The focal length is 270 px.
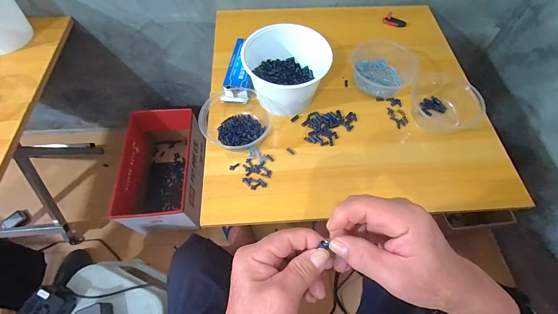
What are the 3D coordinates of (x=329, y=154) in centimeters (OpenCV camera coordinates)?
(9.7, -0.4, 51.8)

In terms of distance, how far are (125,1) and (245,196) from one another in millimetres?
611

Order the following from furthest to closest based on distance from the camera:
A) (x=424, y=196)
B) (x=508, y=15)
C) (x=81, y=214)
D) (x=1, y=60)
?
(x=81, y=214) > (x=508, y=15) > (x=1, y=60) > (x=424, y=196)

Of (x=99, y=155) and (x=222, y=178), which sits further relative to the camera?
(x=99, y=155)

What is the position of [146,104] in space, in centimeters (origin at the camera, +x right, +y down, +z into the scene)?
(-51.6, -20.6, 104.5)

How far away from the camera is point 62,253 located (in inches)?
35.91

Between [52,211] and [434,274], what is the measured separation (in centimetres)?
109.3

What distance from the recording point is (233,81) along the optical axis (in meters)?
0.568

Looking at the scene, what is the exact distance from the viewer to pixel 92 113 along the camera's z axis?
107.0 centimetres

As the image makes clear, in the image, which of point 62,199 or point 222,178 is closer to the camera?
point 222,178

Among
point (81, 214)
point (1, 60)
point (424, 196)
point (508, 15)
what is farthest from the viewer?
point (81, 214)

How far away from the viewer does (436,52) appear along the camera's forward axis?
0.632 m

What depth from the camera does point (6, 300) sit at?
0.673 metres

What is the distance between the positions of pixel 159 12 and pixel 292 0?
0.355 metres

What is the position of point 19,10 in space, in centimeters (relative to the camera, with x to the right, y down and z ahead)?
(-62.5, -35.4, 64.7)

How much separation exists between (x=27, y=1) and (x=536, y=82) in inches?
52.97

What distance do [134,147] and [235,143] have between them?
578mm

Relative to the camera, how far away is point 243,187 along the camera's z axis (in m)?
0.493

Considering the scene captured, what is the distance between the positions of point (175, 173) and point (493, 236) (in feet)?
3.829

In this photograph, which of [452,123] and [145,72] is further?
[145,72]

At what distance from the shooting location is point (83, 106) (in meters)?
1.048

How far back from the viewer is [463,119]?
533 millimetres

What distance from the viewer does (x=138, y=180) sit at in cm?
92.2
